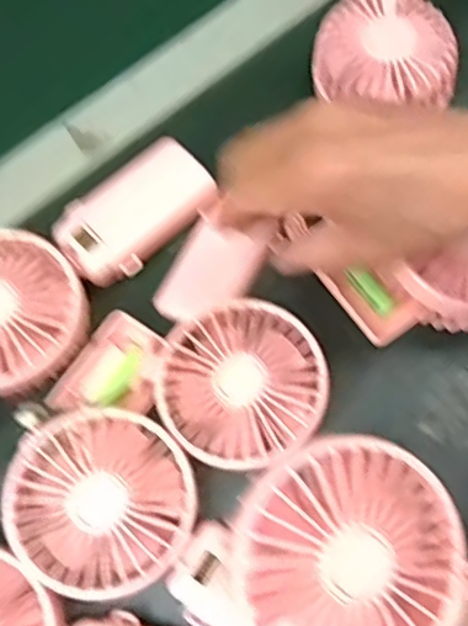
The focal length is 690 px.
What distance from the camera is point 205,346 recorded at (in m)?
0.370

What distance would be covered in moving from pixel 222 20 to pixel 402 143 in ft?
0.835

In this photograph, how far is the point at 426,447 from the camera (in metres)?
0.376

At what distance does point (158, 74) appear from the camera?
47.0cm

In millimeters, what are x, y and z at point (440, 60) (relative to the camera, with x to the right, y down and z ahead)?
(125, -151, 408)

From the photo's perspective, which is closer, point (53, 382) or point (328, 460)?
point (328, 460)

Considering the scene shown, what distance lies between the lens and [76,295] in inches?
15.42

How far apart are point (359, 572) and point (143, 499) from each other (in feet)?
0.437

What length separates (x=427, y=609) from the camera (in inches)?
9.78

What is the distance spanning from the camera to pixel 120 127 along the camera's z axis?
459 millimetres

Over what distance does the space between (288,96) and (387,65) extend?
0.275 ft

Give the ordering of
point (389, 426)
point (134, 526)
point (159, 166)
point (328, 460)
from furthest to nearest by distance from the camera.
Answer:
1. point (159, 166)
2. point (389, 426)
3. point (134, 526)
4. point (328, 460)

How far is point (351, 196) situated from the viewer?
0.903 ft

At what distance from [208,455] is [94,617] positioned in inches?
3.83

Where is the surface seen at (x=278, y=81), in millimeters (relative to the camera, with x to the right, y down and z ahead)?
(32, -156, 471)

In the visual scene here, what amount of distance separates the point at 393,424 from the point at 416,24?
243 millimetres

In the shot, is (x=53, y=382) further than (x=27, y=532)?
Yes

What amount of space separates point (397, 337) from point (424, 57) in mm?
171

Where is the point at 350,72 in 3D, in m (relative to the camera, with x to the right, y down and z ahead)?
(0.071, -0.145, 0.415)

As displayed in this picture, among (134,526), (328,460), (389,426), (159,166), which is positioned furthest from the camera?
(159,166)

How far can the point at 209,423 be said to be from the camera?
1.180 ft

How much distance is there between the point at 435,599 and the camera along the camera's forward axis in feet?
0.819
